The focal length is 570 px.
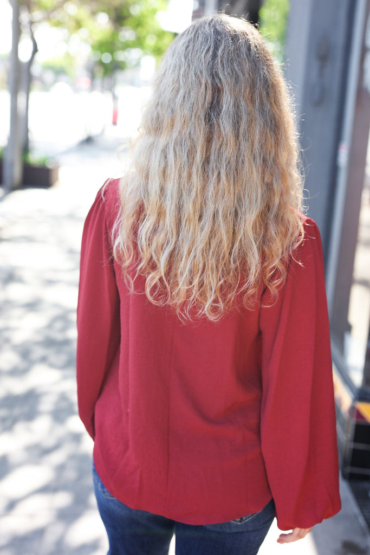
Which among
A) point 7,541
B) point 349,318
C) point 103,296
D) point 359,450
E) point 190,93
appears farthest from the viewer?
point 349,318

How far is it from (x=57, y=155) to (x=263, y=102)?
55.5 feet

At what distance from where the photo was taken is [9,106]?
430 inches

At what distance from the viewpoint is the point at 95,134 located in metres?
24.6

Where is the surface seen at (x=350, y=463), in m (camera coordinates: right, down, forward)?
(0.94, 1.05, 3.23)

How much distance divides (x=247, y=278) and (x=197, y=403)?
0.33 m

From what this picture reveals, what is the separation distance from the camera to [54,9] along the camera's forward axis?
1244cm

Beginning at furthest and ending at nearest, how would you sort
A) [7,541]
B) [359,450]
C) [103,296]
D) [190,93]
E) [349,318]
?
[349,318], [359,450], [7,541], [103,296], [190,93]

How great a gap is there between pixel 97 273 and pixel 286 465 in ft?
2.19

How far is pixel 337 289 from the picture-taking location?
4176 millimetres

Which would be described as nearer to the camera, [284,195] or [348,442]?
[284,195]

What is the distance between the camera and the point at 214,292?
129 cm

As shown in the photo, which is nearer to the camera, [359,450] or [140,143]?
[140,143]

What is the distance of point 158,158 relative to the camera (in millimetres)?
1287

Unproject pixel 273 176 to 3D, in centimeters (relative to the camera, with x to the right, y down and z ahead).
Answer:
(20, -23, 131)

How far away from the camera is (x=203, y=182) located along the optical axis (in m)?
1.27

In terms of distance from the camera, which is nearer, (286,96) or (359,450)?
(286,96)

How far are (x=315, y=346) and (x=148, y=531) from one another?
25.3 inches

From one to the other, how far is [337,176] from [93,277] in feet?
11.2

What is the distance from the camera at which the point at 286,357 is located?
136 centimetres

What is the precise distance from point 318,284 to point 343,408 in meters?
2.31

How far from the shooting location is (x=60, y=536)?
269 cm

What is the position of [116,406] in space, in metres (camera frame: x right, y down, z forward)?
(-0.18, 0.33, 1.46)
